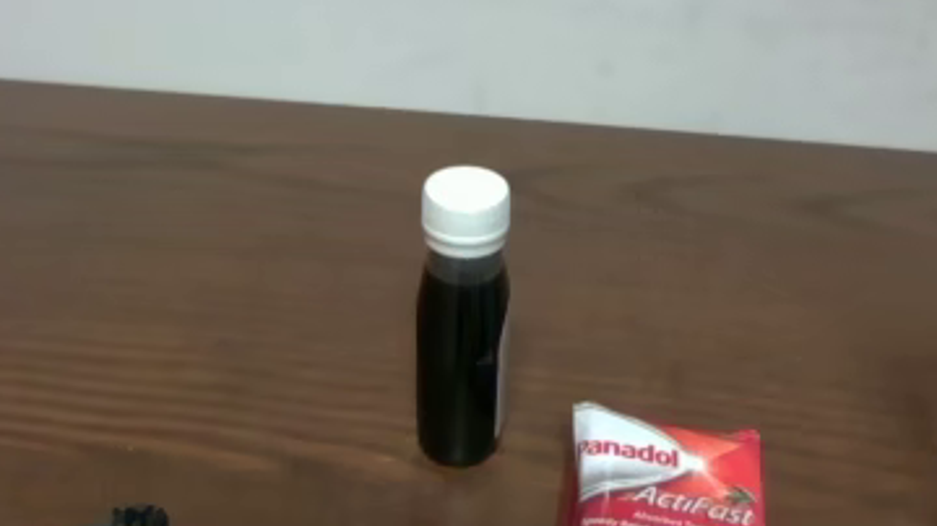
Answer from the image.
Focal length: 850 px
Grasp planning: width of the white cap in cm?
2.8 cm

